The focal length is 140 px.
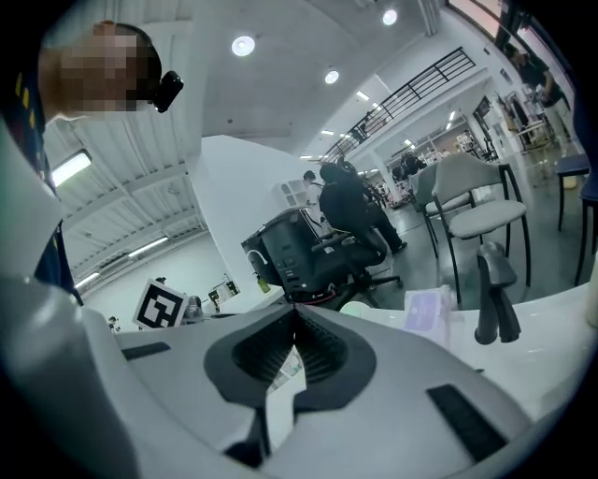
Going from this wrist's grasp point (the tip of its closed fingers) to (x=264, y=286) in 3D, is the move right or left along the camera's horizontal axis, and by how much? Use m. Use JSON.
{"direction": "left", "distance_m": 0.249}

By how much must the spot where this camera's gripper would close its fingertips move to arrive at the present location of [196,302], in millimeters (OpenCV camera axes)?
(-159, 55, 82)

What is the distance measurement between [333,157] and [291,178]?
4.312 meters

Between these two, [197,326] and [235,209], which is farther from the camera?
[235,209]

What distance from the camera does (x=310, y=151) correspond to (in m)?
7.493

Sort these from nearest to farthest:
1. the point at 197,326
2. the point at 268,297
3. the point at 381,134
the point at 197,326 < the point at 268,297 < the point at 381,134

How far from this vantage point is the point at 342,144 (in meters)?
5.528

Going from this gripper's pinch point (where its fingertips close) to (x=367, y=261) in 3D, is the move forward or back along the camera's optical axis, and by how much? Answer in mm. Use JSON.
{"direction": "forward", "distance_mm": 760}

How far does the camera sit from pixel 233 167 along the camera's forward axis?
2479 millimetres

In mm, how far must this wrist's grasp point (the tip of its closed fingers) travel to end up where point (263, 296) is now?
963

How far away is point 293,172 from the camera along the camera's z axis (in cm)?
327.5

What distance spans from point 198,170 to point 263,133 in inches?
217.34

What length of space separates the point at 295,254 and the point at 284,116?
6.350m

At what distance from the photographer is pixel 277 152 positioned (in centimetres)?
326.1

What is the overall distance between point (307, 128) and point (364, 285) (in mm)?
7421

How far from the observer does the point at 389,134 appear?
3687 millimetres

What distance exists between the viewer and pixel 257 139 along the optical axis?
5.688 meters

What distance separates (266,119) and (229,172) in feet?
13.927

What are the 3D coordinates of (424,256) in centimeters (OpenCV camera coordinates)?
(124.5, 19.9, 110.7)

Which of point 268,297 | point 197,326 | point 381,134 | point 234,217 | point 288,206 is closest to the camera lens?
point 197,326

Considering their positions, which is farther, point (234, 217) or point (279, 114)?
point (279, 114)

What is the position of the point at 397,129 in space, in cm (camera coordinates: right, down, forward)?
(327.3, -353.1, 339.6)

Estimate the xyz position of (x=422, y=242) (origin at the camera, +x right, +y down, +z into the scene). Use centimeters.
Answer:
(147.8, 7.3, 135.2)

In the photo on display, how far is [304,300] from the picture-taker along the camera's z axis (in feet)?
4.874

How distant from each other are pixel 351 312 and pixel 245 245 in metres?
1.655

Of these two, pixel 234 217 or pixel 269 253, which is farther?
pixel 234 217

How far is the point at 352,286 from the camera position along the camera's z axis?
1.122 m
